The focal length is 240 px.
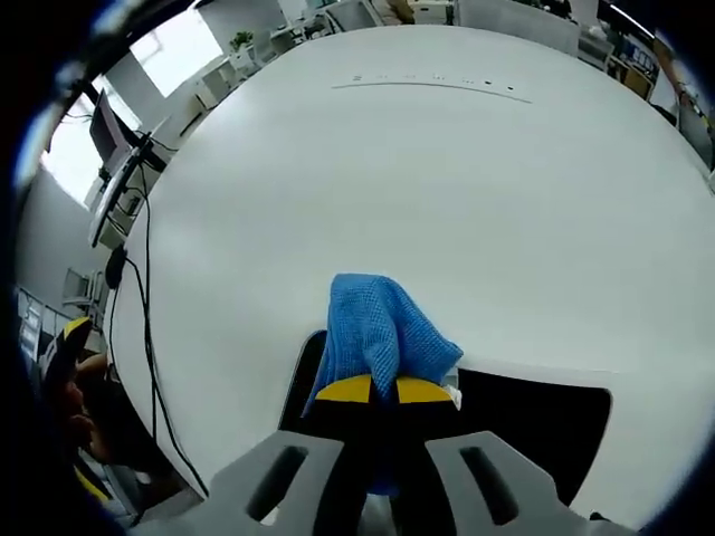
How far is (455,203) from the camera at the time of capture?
16.5cm

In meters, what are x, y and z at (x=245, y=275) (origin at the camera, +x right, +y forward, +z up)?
(-0.108, 0.183, -0.003)

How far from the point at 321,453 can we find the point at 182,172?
0.506 meters

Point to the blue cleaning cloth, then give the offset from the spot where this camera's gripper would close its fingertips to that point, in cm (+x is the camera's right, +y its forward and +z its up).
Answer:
[377,333], offset (-0.8, -2.1, 2.7)

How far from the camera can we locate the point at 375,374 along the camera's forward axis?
0.099 meters

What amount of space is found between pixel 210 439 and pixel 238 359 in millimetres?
95

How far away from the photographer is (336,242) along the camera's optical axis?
174 millimetres

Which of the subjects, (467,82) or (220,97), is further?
(220,97)

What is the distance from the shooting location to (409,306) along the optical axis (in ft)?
0.371

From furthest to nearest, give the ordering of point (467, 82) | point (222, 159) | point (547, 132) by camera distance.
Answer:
point (222, 159) → point (467, 82) → point (547, 132)

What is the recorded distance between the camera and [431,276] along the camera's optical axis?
14.9 centimetres

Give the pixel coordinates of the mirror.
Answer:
(536,430)

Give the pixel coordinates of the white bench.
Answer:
[447,179]

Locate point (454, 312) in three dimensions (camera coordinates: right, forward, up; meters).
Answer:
(0.052, 0.138, -0.025)

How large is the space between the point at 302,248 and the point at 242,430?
0.519 feet

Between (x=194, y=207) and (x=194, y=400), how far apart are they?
245 millimetres

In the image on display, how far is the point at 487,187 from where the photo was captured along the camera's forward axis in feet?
0.540

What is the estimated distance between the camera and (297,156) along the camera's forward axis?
0.739ft

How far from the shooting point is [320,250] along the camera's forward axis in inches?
6.86

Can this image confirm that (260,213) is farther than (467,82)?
No
